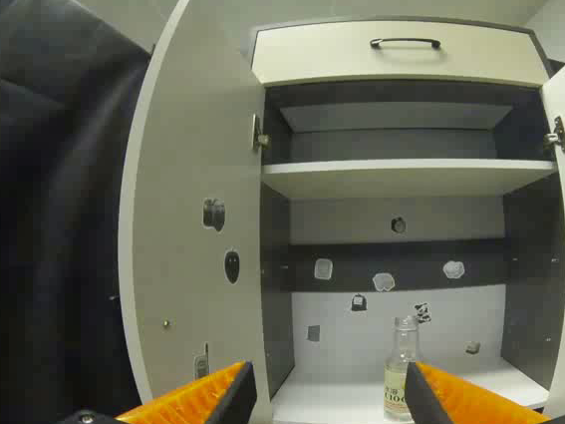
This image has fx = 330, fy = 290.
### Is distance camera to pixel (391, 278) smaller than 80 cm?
Yes.

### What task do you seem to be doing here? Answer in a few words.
Handling a bottle in a cabinet

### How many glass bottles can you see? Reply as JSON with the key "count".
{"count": 1}

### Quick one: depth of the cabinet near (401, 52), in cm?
I'd estimate 43.1 cm.

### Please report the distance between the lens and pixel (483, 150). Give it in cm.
Approximately 62.4 cm.

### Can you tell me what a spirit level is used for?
A spirit level is used to check whether a surface is perfectly horizontal or vertical.

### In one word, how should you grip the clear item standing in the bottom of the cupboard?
Gently

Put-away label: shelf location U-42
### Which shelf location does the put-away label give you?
The label gives shelf location U-42.

